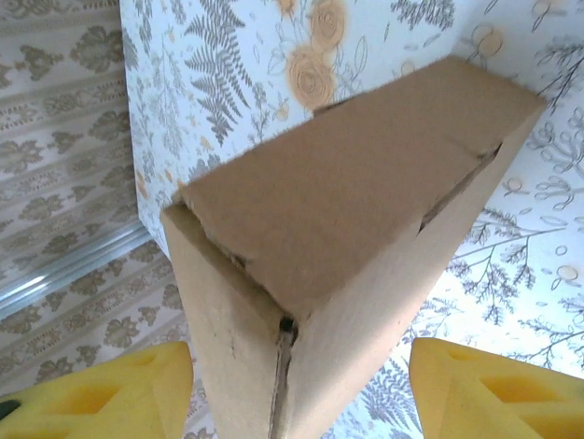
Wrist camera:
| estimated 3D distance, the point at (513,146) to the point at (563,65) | 0.04 m |
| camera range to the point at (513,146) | 0.16 m |
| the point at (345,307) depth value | 0.10 m |
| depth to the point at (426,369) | 0.08 m |
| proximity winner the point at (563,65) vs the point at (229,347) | the point at (229,347) |
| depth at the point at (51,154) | 0.54 m |
